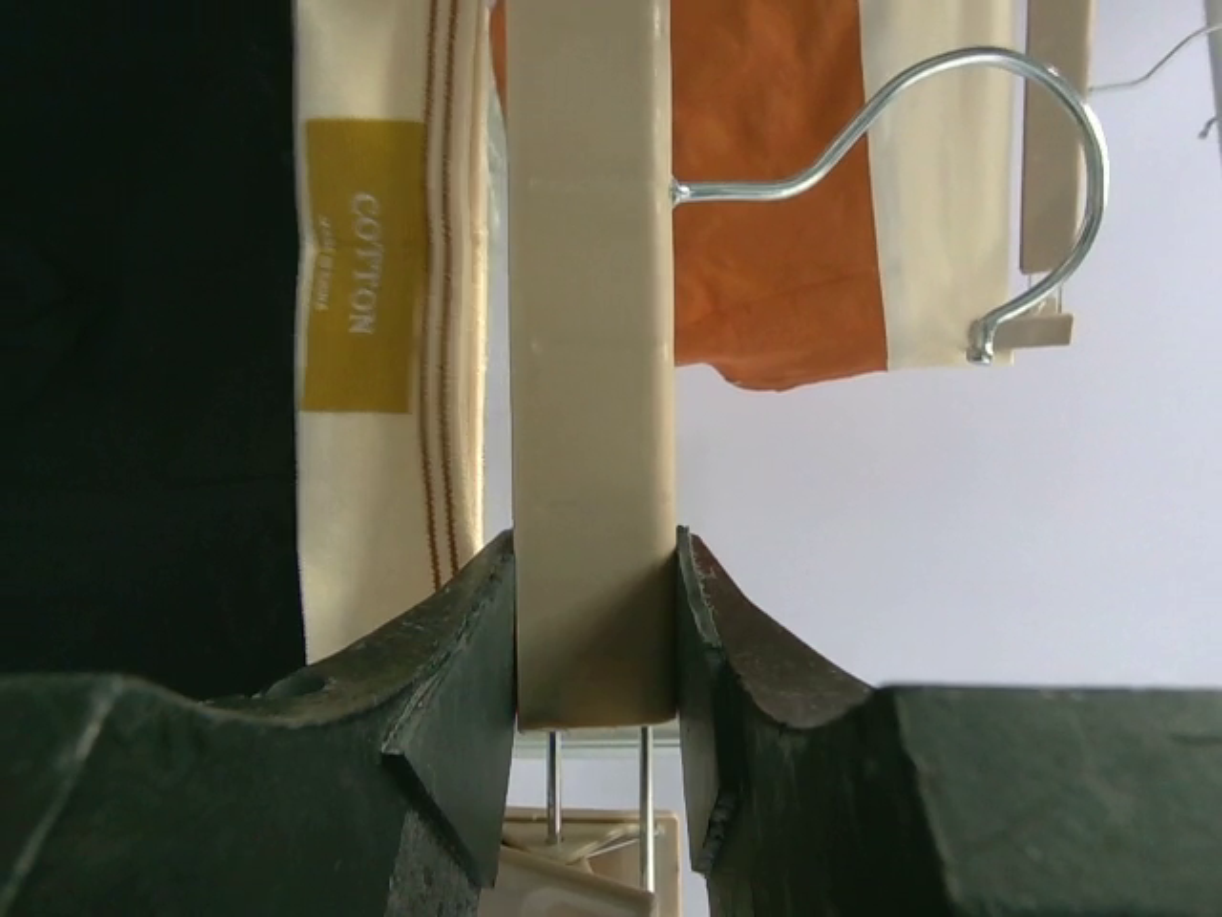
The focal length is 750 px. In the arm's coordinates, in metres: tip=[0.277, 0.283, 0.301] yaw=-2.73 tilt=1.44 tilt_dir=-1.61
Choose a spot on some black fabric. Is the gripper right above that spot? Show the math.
Black fabric: at (142, 354)
Going straight down, the gripper lands at: (36, 563)
Gap right in the image ≈ -0.005 m (measured parallel to the ground, though from here the point appears right of the landing spot)
Gap up in the image ≈ 0.053 m
Image right, in the arm's axes = (cos(yaw), sin(yaw)) = (cos(-2.73), sin(-2.73)) = (-0.916, -0.400)
Image up, in the arm's axes = (-sin(yaw), cos(yaw)) = (0.400, -0.916)
Move = gap right × image right + gap up × image up = -0.005 × (-0.916, -0.400) + 0.053 × (0.400, -0.916) = (0.026, -0.047) m
Target = tip + move = (0.277, 0.283) + (0.026, -0.047) = (0.303, 0.236) m
Length of the move = √(0.026² + (-0.047)²) = 0.054 m
Lined up (within 0.02 m)? 0.054 ≥ 0.02, so no
